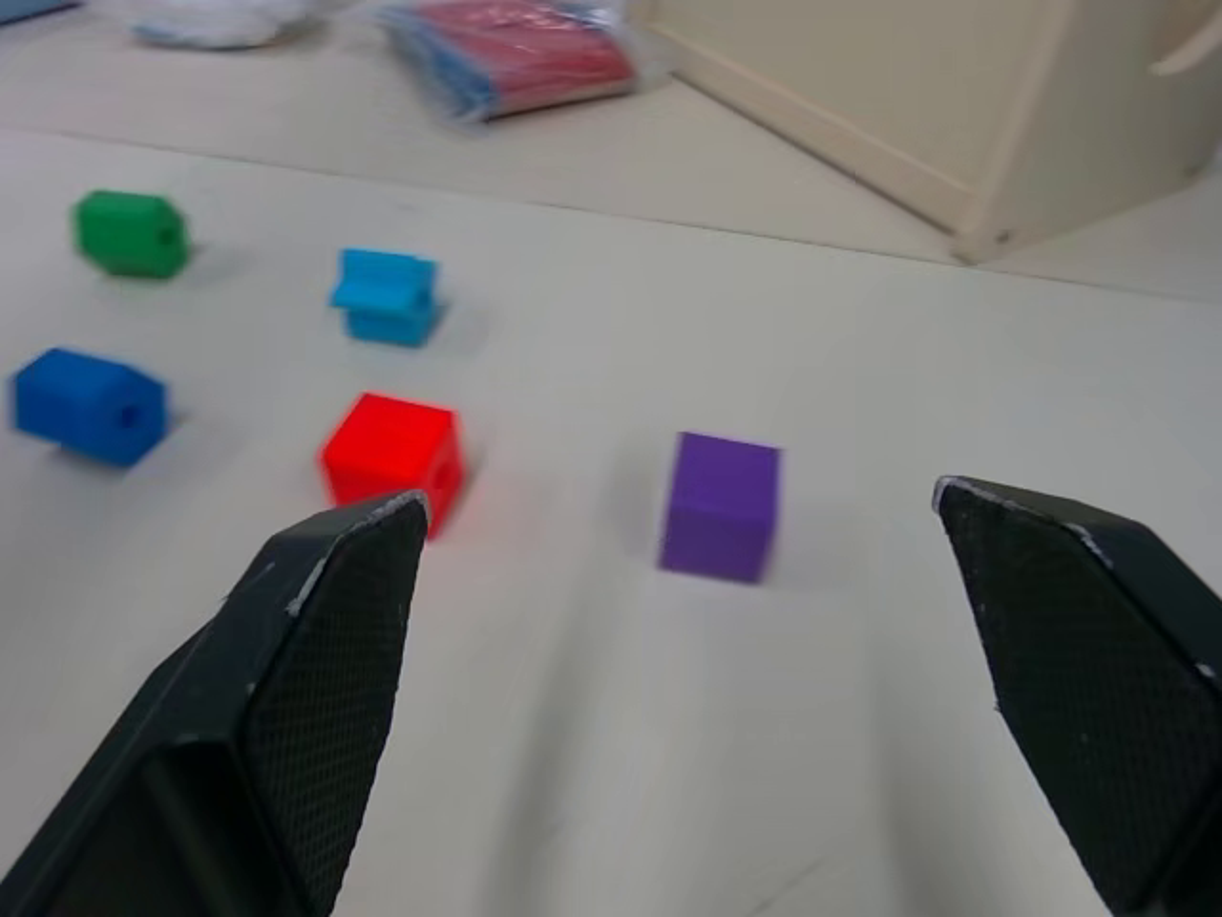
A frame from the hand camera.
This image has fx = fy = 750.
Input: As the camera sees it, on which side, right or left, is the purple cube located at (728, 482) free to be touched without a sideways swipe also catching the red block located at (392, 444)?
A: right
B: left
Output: A
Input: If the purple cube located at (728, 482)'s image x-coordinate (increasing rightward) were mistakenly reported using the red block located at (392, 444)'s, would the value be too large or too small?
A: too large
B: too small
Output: B
